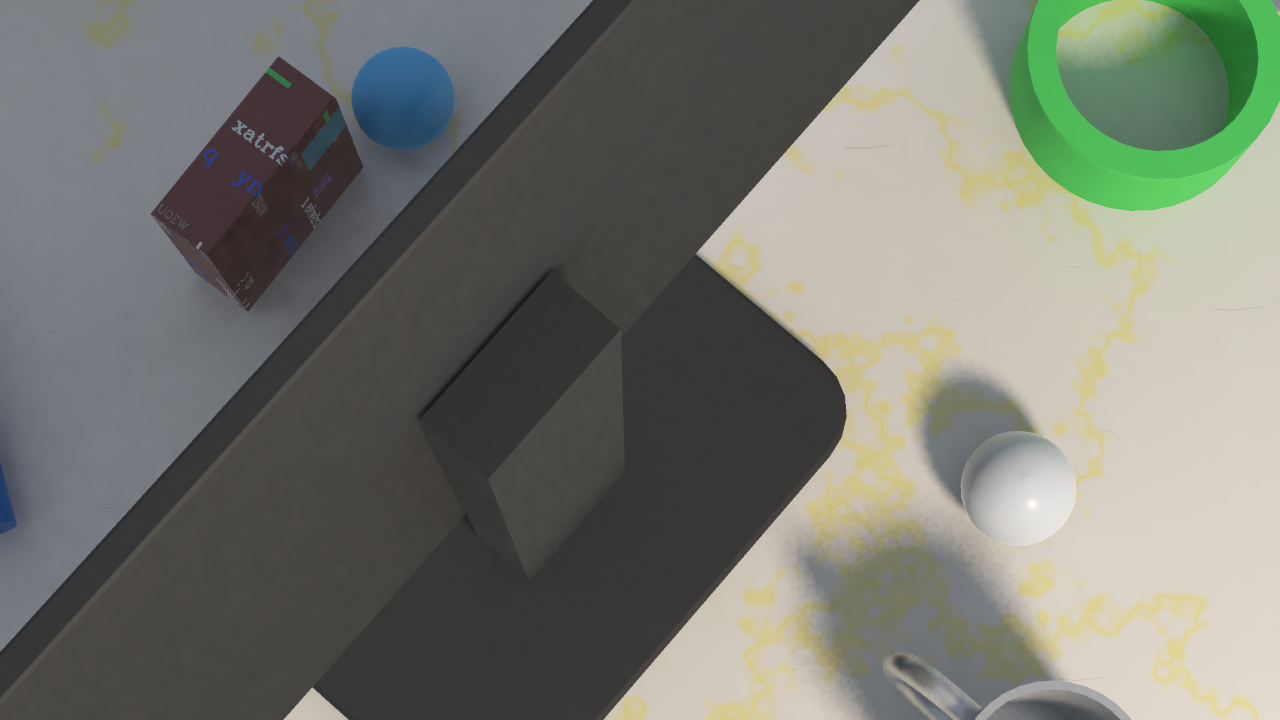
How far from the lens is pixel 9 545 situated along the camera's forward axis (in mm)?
968

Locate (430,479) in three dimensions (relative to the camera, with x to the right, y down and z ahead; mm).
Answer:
(-65, 37, 785)

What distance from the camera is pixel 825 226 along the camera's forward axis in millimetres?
992

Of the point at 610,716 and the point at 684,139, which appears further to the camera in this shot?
the point at 610,716

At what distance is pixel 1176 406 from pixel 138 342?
401mm

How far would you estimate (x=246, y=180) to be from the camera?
89.7cm

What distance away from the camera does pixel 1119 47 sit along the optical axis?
3.300 feet

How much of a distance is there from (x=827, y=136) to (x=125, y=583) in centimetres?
50.1

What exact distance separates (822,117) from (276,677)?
33.3cm

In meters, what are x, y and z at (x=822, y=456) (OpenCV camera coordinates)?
(0.069, 0.037, 0.965)

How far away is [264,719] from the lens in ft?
2.779

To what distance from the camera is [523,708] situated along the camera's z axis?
946mm

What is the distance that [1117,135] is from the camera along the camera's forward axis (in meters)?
0.999

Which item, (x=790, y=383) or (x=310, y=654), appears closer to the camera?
(x=310, y=654)

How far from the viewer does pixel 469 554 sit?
95.7 centimetres

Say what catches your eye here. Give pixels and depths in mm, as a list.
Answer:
- ball [403, 98]: 961 mm
- box [261, 184]: 897 mm

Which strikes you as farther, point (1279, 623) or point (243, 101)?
point (1279, 623)

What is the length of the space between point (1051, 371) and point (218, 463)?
500 mm
